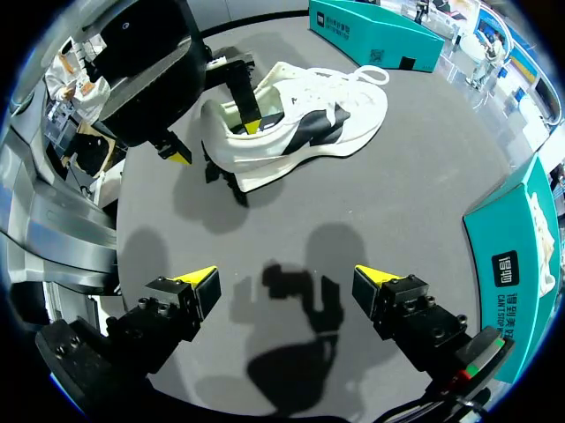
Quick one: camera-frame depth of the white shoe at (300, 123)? Depth: 19.0 centimeters.
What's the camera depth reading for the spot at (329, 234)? Its depth is about 22.7 centimeters.
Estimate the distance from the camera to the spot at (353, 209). 23.5 centimeters.
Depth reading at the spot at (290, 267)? Roughly 21.7 centimeters from the viewpoint.
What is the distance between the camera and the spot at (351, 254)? Roughly 21.5 centimeters from the viewpoint.
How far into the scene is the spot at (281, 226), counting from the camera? That's 23.6 centimeters.
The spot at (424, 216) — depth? Its depth is about 21.9 centimeters.
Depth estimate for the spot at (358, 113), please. Somewhere near 22.6 centimeters.
